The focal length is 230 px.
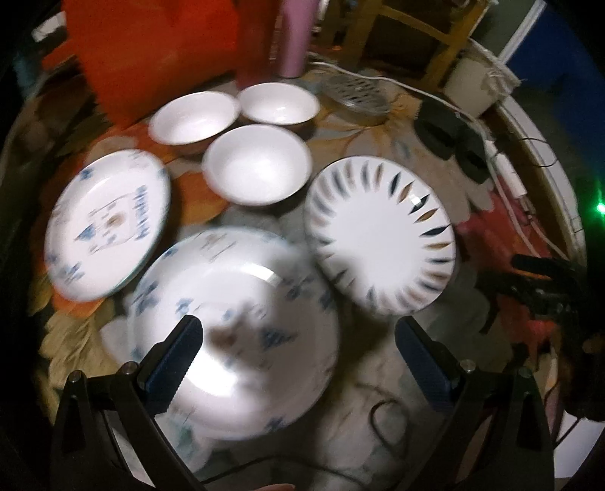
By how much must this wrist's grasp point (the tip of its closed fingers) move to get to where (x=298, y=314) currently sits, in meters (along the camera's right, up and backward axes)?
(-0.003, -0.026, -0.091)

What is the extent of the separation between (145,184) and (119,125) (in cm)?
17.3

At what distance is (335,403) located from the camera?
0.204 m

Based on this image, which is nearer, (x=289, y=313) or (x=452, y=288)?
(x=289, y=313)

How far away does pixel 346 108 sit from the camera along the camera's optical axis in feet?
1.079

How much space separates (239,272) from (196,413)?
14.5cm

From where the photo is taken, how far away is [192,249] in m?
0.203

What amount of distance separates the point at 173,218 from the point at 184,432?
0.780 feet

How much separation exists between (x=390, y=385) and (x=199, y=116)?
1.400 feet

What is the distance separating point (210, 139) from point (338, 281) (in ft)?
0.694

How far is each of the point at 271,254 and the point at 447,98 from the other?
2.563 ft

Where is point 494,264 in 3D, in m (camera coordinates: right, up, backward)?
(0.348, -0.022, -0.315)

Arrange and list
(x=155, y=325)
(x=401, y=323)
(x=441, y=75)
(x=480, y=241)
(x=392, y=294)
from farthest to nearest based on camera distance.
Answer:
(x=441, y=75)
(x=480, y=241)
(x=392, y=294)
(x=155, y=325)
(x=401, y=323)

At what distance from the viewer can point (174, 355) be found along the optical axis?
0.076 metres

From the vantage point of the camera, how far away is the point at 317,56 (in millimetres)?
437

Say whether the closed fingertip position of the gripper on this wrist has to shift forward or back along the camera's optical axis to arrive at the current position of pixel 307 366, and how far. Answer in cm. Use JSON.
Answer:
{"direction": "forward", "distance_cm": 6.6}

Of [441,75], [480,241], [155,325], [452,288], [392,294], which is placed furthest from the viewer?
[441,75]

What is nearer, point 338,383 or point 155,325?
point 155,325

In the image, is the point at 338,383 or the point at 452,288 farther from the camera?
the point at 452,288

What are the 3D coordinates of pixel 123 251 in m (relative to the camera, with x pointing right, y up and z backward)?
(-0.200, 0.000, -0.206)

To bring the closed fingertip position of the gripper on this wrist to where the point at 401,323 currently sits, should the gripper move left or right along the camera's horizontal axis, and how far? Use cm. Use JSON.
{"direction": "right", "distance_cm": 4.8}

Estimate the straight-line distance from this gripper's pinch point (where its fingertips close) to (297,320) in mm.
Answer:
94

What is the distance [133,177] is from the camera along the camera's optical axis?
231 mm

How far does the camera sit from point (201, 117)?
0.271m

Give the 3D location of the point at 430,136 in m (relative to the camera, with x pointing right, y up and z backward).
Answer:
(0.250, 0.225, -0.364)

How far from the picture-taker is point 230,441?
0.170 metres

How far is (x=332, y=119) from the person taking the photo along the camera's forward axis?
0.345 meters
